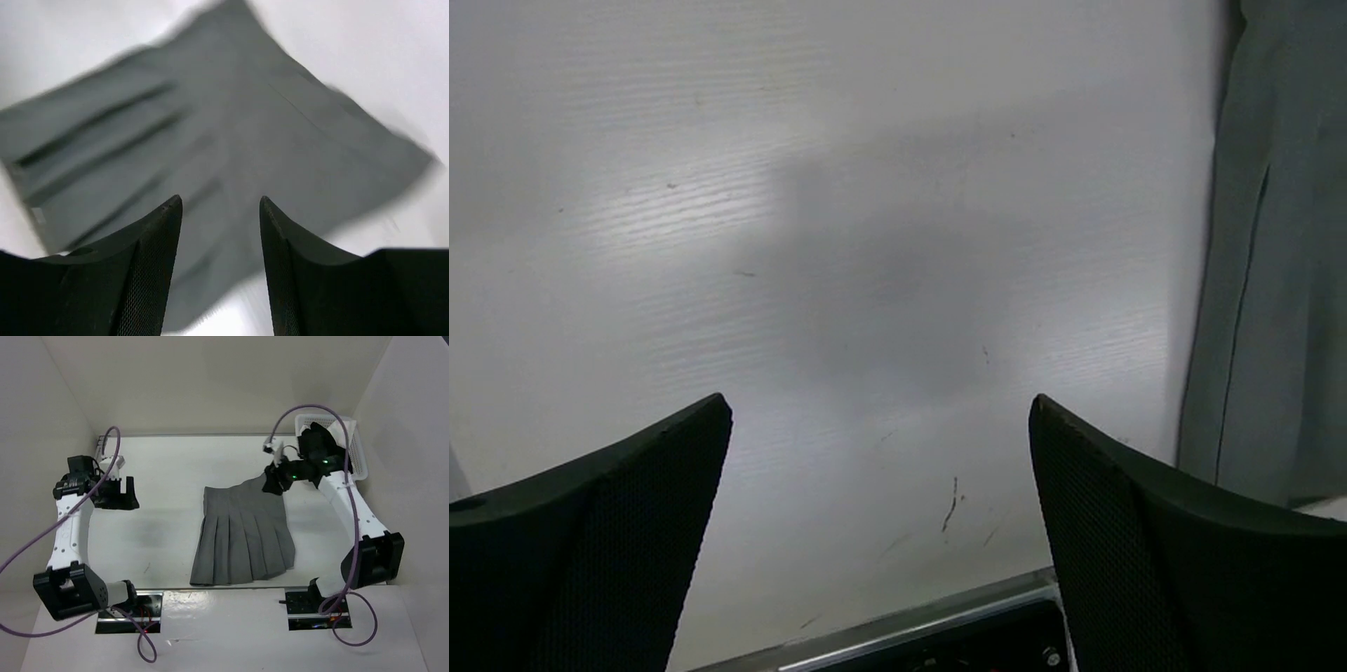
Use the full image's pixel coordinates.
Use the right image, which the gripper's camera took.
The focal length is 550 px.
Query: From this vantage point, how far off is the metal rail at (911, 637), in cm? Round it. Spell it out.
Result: Thirty-seven centimetres
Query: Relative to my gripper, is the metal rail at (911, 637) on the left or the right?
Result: Right
